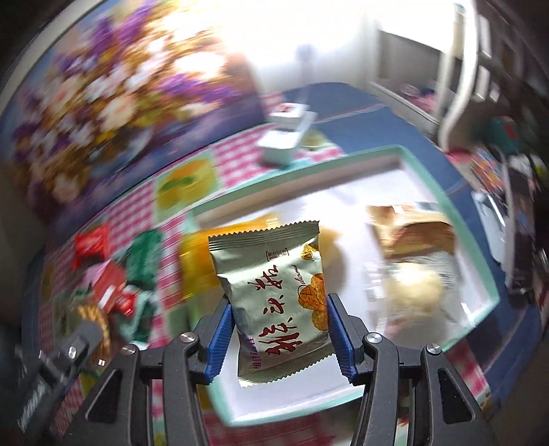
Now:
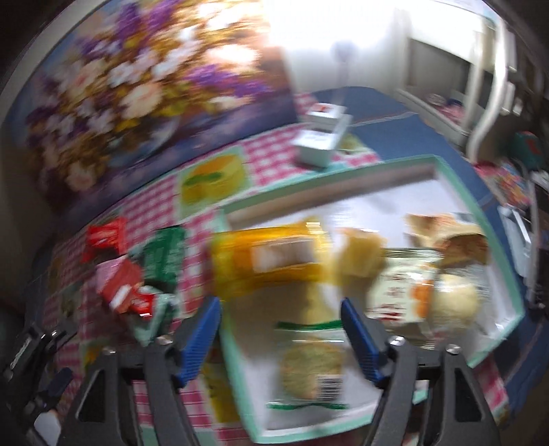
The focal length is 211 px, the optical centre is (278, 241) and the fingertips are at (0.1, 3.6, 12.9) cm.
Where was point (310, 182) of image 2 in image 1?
[271, 181]
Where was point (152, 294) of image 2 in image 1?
[133, 293]
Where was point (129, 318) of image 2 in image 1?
[114, 317]
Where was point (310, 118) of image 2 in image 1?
[275, 118]
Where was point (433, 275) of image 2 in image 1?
[390, 264]
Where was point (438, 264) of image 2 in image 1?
[395, 253]
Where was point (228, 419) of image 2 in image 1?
[204, 406]
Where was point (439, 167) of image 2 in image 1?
[404, 157]
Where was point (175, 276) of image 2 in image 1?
[153, 275]
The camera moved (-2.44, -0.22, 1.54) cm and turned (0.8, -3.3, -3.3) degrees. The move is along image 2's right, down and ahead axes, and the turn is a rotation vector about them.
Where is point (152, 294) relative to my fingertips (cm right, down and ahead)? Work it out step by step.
In image 1: (133, 293)
Lens distortion: too large to triangulate
Estimated depth ≈ 18.5 cm
Right of the camera ≈ -13.0 cm
Down from the camera ≈ 5.4 cm
Offset = (right, down, depth) - fingertips = (-13.0, 5.4, 18.5) - (0.1, 3.6, 12.9) = (-13.1, 1.8, 5.6) cm
Is that point where the fingertips would close? no
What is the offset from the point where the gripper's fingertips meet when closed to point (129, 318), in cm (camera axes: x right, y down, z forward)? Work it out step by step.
In image 1: (114, 317)
Lens distortion: too large to triangulate
Estimated depth ≈ 17.5 cm
Right of the camera ≈ -16.0 cm
Down from the camera ≈ 8.2 cm
Offset = (right, down, depth) - fingertips = (-16.0, 8.2, 17.5) - (0.1, 3.6, 12.9) = (-16.1, 4.6, 4.6) cm
Is that point where the fingertips would close? no
